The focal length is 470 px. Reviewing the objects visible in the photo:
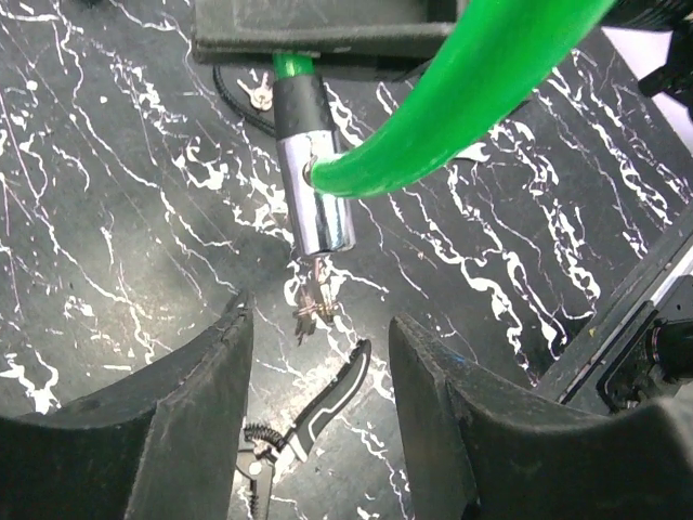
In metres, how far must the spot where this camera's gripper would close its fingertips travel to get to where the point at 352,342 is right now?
0.240

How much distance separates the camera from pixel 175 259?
1.136 ft

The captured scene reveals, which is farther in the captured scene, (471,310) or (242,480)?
(471,310)

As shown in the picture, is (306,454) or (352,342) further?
(352,342)

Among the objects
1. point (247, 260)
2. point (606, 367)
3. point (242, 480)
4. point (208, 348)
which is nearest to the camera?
point (208, 348)

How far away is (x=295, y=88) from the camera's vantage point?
0.147 meters

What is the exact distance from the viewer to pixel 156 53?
376mm

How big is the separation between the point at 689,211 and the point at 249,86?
545 millimetres

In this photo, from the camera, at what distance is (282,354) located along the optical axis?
36.0cm

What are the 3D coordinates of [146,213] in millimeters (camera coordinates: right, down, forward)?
(-150, -35, 345)

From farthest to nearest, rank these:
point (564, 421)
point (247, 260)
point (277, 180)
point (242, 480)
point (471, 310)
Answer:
1. point (471, 310)
2. point (277, 180)
3. point (247, 260)
4. point (242, 480)
5. point (564, 421)

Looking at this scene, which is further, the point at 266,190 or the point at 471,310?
the point at 471,310

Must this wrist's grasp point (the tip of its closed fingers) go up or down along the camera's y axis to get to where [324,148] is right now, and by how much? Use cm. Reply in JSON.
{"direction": "up", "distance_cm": 5.4}

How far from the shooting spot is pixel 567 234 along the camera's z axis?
500mm

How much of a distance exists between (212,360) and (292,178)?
71 millimetres

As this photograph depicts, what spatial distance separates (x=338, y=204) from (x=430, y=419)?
0.080m

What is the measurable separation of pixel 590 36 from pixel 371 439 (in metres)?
0.550

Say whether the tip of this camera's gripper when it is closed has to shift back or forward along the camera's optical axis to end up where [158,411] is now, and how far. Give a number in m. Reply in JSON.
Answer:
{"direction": "back", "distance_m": 0.081}

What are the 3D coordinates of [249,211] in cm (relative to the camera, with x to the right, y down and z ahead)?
(-7.8, -3.9, 37.6)

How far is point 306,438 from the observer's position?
1.124 ft

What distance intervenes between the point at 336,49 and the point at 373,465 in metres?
0.318

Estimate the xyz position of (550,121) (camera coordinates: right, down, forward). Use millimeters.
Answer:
(226, -153, 529)

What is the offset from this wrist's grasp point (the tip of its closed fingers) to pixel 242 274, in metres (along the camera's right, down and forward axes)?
(-0.073, -0.008, 0.213)

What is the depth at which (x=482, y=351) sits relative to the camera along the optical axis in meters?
0.428

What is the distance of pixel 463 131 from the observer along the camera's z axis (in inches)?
2.51

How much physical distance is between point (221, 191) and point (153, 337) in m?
0.124

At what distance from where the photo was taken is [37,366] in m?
0.297
